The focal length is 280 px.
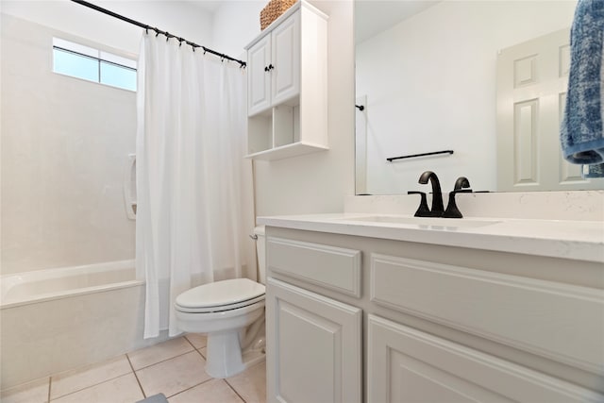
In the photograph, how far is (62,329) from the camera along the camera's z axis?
1.55 m

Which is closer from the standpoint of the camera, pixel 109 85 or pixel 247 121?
pixel 247 121

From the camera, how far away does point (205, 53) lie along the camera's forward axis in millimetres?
1989

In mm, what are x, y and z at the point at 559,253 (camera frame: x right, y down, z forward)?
(454, 92, 487)

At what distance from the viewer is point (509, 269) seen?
0.54 metres

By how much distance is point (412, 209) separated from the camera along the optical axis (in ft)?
3.99

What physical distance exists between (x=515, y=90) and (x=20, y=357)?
8.45 feet

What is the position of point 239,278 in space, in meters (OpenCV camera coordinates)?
(-0.42, 0.52, 1.86)

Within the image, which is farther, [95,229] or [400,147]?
[95,229]

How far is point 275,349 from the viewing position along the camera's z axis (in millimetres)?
1082

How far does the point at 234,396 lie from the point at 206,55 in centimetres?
216

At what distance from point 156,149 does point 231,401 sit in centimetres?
149

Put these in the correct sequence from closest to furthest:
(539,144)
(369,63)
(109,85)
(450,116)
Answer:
(539,144)
(450,116)
(369,63)
(109,85)

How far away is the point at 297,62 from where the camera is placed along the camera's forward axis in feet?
4.81

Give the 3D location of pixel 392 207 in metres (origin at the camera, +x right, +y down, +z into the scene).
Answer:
(0.42, 0.03, 1.28)

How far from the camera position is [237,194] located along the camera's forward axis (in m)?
2.11

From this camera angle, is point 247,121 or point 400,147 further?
point 247,121

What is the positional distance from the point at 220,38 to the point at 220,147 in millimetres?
1315

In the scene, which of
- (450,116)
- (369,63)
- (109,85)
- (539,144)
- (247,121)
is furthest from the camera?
(109,85)

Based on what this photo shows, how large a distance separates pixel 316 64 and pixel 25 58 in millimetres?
2147

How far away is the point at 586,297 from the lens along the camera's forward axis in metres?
0.46

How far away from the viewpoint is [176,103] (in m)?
1.85

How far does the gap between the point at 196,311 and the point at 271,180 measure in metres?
1.02
